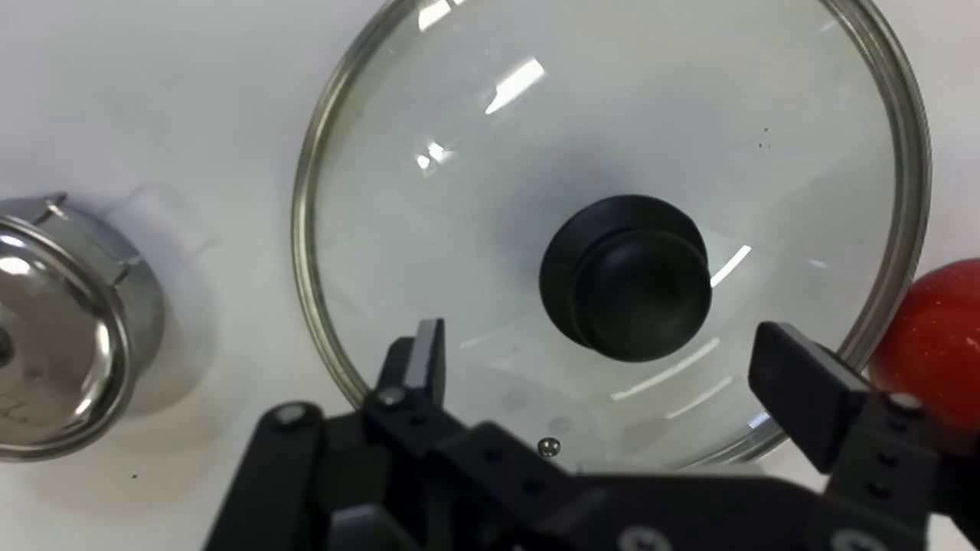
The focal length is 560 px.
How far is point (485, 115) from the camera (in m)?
0.22
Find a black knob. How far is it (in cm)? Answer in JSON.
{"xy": [624, 266], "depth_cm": 18.5}
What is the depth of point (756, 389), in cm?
15.9
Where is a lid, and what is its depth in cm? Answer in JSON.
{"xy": [614, 178], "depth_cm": 23.6}
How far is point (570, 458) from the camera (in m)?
0.28
